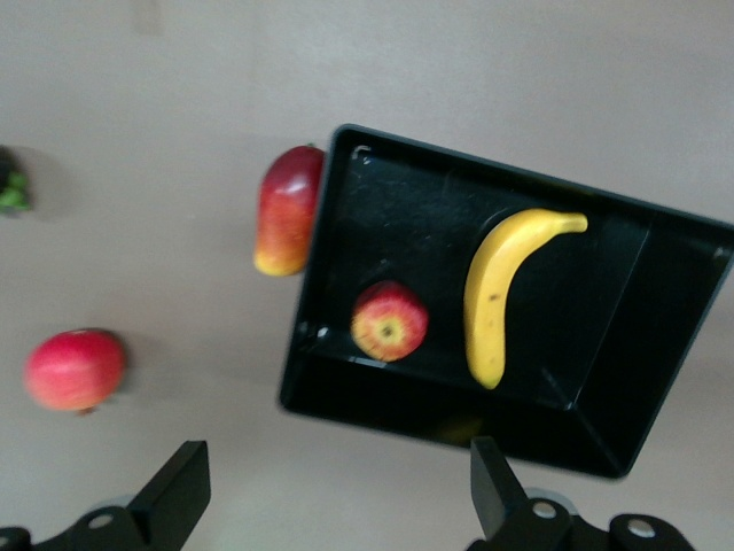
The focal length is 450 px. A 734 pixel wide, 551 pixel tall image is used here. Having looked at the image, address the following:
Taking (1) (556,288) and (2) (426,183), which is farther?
(1) (556,288)

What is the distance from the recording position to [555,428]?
0.450m

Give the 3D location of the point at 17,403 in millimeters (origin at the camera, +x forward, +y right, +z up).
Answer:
(490, -392, -137)

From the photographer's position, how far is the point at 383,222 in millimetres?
432

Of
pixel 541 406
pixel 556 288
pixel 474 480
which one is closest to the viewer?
pixel 474 480

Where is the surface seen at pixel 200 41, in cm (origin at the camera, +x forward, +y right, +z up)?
(38.4, -14.9, 20.8)

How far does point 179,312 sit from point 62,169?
6.77 inches

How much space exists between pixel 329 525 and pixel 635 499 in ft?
1.210

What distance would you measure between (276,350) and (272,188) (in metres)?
0.182

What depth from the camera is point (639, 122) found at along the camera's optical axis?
0.404 metres

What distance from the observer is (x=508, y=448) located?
40.0 cm

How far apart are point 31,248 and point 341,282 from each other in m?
0.310

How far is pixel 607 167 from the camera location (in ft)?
1.363

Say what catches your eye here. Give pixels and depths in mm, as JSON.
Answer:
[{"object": "round red fruit", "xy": [73, 369], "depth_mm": 410}, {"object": "box", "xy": [379, 403], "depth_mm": 418}, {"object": "apple", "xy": [389, 323], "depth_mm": 394}, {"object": "banana", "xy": [504, 293], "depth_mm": 417}]

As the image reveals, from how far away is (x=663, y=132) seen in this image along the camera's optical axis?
1.333 feet

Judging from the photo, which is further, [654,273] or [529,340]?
[529,340]

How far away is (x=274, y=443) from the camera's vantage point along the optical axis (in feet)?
1.656

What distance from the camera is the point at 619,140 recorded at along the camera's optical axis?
1.340 ft
